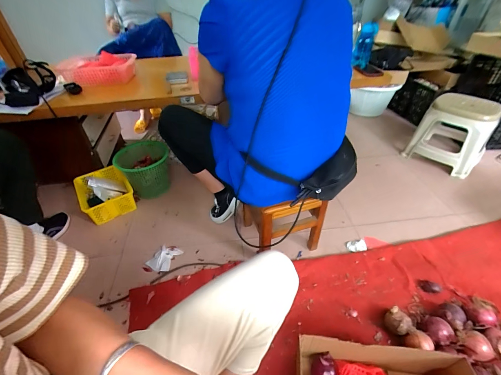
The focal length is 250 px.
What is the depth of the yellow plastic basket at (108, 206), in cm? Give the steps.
Edges: (78, 204), (131, 186)
True size ≈ 27.7 cm
Size in the image = √((131 − 78)² + (204 − 186)²) = 56 px
Depth = focal length × true size / size in the image = 250 × 27.7 / 56 = 123.7 cm
